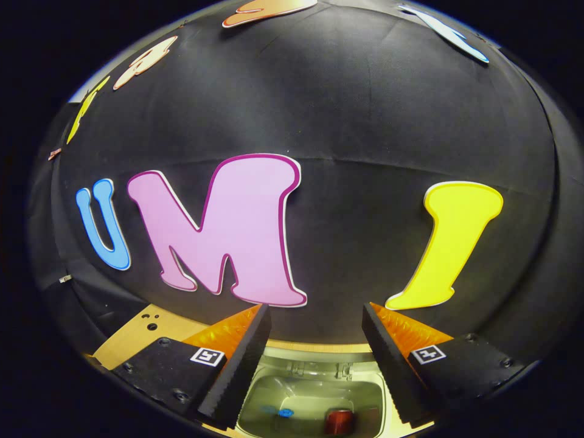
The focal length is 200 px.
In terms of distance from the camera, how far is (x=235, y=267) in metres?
0.311

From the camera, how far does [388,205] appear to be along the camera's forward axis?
227 millimetres

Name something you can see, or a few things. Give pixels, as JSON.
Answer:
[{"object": "red pop can", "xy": [340, 421]}]

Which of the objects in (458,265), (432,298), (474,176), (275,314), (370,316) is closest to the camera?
(370,316)

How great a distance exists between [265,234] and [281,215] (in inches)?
1.66

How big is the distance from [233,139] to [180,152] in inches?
3.76

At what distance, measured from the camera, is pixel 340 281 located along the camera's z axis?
290mm

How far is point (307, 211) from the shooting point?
250mm

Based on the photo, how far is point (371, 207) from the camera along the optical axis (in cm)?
23.2

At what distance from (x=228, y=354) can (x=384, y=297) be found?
12.06 inches

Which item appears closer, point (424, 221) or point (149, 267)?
point (424, 221)

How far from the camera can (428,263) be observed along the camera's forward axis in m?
0.246

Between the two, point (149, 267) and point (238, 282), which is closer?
point (238, 282)

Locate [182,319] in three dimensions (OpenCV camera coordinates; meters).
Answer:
(-0.459, 0.449, 0.600)

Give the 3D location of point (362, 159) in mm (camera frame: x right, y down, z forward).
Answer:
(82, -81, 212)

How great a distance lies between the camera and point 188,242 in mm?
307

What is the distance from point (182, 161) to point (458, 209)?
0.410 metres

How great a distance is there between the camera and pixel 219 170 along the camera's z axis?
24.6 centimetres
